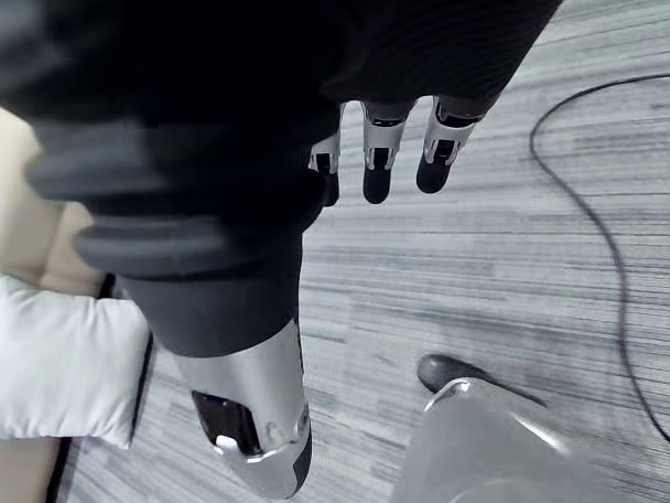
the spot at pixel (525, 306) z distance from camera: 0.532 m
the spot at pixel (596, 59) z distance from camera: 0.590 m
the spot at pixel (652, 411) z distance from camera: 0.438 m
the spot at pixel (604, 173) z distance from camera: 0.537 m
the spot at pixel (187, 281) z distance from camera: 0.062 m
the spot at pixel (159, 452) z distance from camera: 0.776 m
